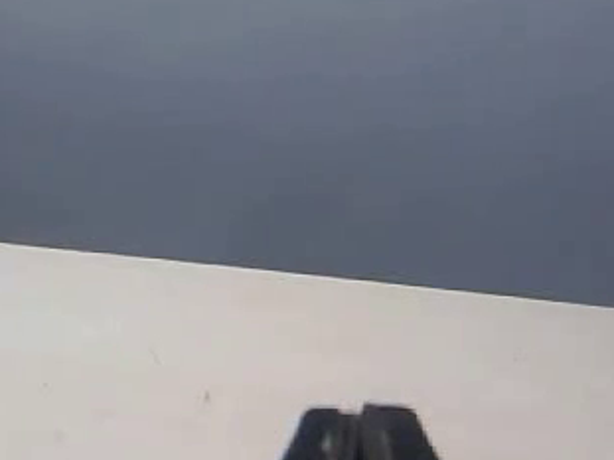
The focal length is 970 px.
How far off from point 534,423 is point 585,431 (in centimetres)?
2.9

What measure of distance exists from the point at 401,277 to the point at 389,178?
10.7cm

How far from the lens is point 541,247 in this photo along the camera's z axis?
0.964 metres

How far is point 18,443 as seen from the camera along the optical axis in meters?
0.501

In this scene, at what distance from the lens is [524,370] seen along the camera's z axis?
611 millimetres

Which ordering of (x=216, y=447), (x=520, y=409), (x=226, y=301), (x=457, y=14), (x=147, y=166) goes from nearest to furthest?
(x=216, y=447) → (x=520, y=409) → (x=226, y=301) → (x=457, y=14) → (x=147, y=166)

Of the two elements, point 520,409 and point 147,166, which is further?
point 147,166

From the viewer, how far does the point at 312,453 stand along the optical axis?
102 mm

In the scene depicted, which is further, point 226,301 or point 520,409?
point 226,301

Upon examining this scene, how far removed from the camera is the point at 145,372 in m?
0.573

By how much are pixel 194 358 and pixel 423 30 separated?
0.431m

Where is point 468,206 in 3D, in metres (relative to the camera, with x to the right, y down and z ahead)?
(0.160, -0.023, 0.950)

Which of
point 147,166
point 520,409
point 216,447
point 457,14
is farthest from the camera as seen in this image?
point 147,166

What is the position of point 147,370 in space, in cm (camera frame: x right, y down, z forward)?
(-9.3, 8.1, 57.5)

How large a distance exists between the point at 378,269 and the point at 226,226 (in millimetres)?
158

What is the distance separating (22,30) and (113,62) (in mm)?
84

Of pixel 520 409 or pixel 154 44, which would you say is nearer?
pixel 520 409

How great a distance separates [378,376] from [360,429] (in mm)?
486

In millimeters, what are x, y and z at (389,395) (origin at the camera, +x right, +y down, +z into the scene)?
(49, 97, 571)

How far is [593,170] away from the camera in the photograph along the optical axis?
0.933 m

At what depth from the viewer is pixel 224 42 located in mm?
897

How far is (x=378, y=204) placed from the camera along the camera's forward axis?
0.953 m

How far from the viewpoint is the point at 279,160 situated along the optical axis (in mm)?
939
